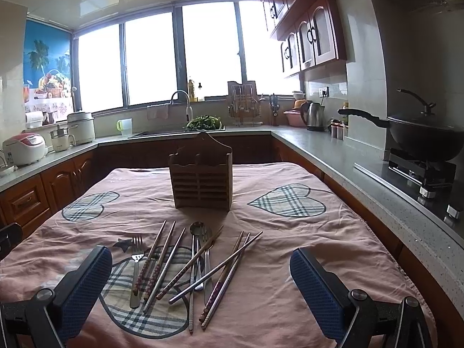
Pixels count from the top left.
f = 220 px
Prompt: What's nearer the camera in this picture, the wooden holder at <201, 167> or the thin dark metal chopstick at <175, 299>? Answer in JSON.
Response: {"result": "thin dark metal chopstick"}

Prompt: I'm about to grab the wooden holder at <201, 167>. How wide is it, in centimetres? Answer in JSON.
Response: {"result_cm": 15.2}

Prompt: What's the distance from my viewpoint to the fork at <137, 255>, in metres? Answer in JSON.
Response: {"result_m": 0.390}

